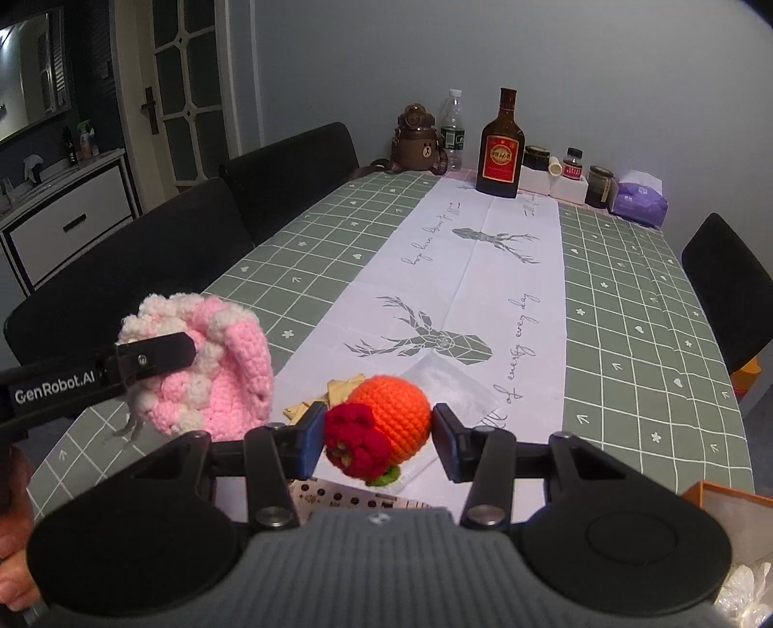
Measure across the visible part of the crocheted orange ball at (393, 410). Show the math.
True size ≈ 3.4 cm
Opposite edges: (371, 377), (419, 448)
Size in pixels = √((419 - 371)² + (448 - 377)²) = 86 px
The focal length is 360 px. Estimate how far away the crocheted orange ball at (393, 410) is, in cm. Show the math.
Depth = focal length × true size / size in pixels = 360 × 3.4 / 86 = 14.2 cm
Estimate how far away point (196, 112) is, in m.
1.232
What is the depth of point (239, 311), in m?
0.187
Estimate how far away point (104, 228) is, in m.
1.399
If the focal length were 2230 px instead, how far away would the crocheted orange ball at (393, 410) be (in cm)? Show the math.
Depth = focal length × true size / size in pixels = 2230 × 3.4 / 86 = 88.2 cm
